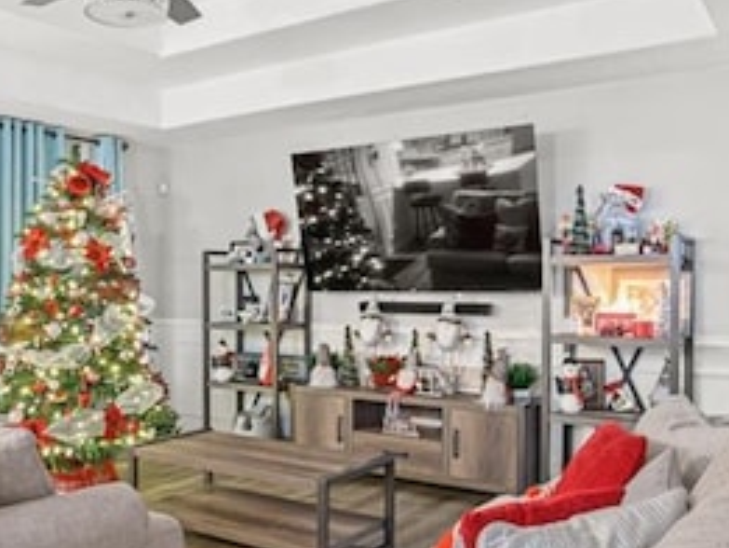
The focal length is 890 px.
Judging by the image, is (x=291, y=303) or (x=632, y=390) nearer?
(x=632, y=390)

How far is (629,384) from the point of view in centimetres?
518

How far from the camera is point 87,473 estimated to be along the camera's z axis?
459cm

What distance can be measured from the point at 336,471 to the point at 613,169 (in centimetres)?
254

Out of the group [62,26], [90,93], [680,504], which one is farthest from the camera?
[90,93]

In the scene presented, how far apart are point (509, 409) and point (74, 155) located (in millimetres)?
2887

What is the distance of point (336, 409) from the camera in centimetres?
577

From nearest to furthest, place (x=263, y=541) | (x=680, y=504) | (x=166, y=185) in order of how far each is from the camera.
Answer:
(x=680, y=504) < (x=263, y=541) < (x=166, y=185)

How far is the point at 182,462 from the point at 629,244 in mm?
2683

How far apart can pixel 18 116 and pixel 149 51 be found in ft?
3.40

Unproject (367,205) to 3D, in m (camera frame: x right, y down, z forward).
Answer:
(0.00, -0.45, 5.97)

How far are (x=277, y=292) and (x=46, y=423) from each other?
2.18 m

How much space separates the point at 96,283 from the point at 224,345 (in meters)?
2.13

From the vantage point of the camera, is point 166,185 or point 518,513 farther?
point 166,185

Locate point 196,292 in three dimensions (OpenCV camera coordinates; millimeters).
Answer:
(-1350, 148, 7029)

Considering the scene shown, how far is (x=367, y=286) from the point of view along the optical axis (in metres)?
6.02

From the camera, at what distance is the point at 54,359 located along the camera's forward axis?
450cm

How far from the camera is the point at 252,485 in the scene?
5.05m

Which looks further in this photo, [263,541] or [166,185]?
[166,185]

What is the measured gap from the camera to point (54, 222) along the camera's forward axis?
15.4ft

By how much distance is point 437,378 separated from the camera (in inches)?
223

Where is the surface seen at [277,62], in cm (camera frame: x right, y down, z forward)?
(-55, -129, 554)

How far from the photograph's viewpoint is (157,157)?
7.03m
